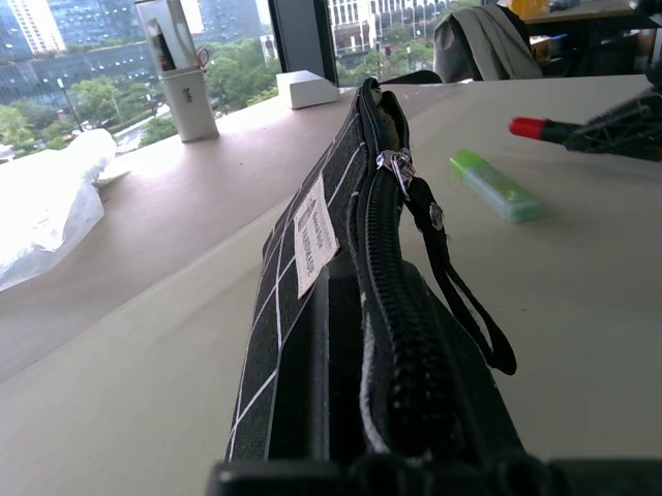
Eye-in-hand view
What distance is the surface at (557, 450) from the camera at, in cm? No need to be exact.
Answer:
About 14 centimetres.
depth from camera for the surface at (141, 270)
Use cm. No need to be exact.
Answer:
About 30 centimetres.
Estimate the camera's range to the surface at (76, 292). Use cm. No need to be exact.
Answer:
About 29 centimetres.
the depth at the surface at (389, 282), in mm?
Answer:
About 71 millimetres.
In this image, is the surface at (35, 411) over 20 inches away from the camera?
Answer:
No.
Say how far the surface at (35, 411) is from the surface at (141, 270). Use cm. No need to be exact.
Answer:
About 12 centimetres.
